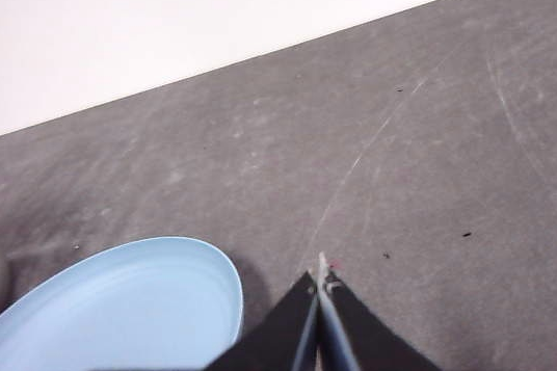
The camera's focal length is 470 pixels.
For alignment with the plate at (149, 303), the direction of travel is left.
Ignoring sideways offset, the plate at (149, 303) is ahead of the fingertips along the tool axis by 15.8 centimetres.
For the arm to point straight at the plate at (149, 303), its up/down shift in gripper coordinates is 11.7 centimetres down.
